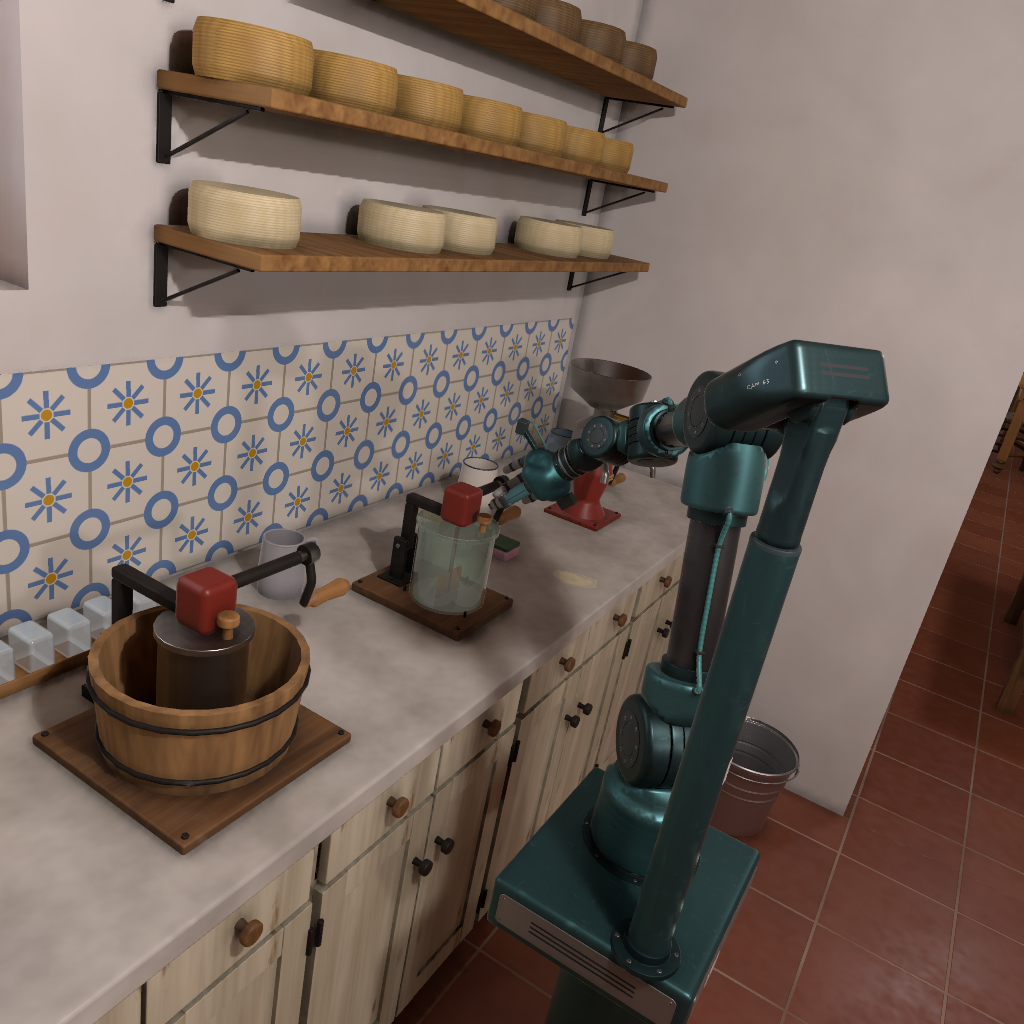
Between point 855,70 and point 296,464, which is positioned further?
point 855,70

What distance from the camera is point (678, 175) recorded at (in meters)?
2.47

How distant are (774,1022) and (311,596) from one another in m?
1.52

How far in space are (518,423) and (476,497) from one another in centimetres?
18.9

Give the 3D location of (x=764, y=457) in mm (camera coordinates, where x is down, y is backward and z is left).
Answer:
(-69, -1068, -318)

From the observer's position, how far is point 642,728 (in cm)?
112.8

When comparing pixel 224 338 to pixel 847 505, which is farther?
pixel 847 505

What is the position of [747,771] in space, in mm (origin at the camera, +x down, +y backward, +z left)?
(726, -2372, -659)

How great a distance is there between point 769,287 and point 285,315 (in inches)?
56.12

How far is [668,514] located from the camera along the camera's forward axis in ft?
7.91

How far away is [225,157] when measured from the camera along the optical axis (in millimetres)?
1402

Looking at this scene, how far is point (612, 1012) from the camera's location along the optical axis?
4.102 feet

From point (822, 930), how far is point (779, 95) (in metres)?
2.22

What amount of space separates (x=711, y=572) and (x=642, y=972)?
495mm

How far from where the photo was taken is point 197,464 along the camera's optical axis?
1.57 metres

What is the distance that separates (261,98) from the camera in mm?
1159

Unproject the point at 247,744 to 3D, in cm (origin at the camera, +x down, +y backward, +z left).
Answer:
(29.5, -107.7, 33.6)

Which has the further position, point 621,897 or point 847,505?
point 847,505

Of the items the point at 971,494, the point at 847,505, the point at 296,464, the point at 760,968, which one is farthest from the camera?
the point at 847,505

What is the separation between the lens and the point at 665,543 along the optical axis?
7.225 ft

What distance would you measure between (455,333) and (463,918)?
1.37m

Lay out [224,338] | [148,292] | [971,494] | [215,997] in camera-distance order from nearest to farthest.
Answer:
[215,997], [148,292], [224,338], [971,494]

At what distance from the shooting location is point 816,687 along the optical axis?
8.581 feet
